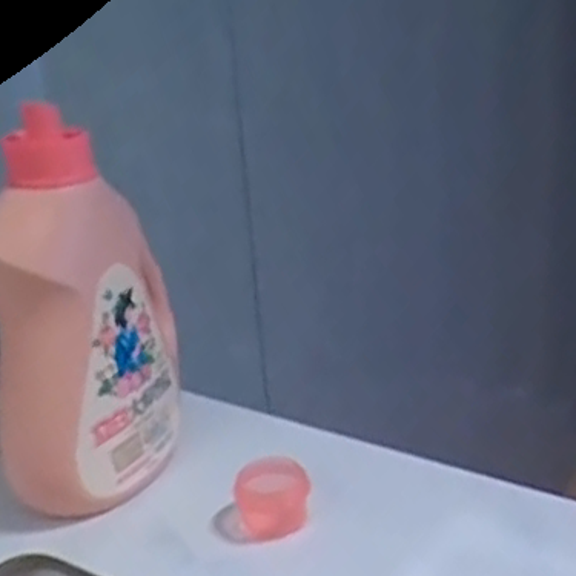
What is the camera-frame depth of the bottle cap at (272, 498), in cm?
48.8
